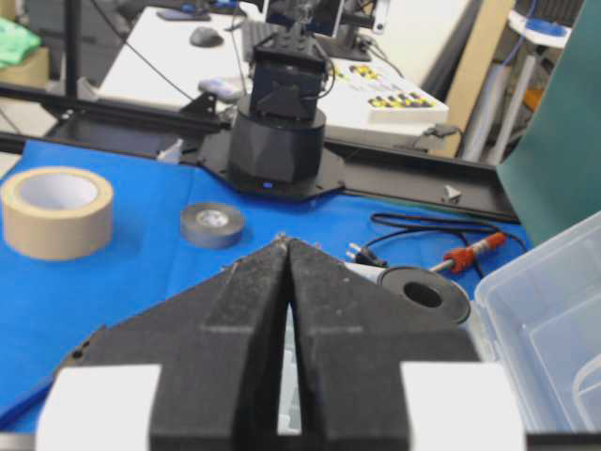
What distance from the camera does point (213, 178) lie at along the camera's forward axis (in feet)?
2.654

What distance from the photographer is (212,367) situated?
0.269 ft

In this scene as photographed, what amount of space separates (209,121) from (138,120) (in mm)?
115

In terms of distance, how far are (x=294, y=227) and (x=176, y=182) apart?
17.9 centimetres

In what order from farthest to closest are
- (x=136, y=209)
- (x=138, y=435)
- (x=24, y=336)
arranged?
(x=136, y=209) → (x=24, y=336) → (x=138, y=435)

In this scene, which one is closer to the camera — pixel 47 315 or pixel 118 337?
pixel 118 337

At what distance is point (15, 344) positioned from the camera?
51.5 centimetres

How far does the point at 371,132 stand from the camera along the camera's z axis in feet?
3.396

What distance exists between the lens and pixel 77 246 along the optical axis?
2.049 ft

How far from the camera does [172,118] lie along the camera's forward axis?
3.123 ft

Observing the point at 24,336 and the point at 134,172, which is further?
the point at 134,172

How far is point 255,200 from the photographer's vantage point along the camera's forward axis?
774 mm

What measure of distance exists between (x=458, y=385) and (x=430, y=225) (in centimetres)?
69.7

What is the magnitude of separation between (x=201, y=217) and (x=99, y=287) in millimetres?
146

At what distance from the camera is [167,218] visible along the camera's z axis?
714 millimetres

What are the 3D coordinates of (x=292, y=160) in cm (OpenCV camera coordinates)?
(-0.5, -9.3, 76.5)

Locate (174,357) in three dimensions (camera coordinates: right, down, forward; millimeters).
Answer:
(-17, 17, 84)

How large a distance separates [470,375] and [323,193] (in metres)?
0.707

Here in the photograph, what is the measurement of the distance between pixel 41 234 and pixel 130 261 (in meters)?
0.089

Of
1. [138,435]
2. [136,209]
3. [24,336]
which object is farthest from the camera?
[136,209]

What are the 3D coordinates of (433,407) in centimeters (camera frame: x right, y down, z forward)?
(1.7, 2.2, 7.7)

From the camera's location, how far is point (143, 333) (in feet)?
0.304

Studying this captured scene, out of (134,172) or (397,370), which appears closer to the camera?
(397,370)
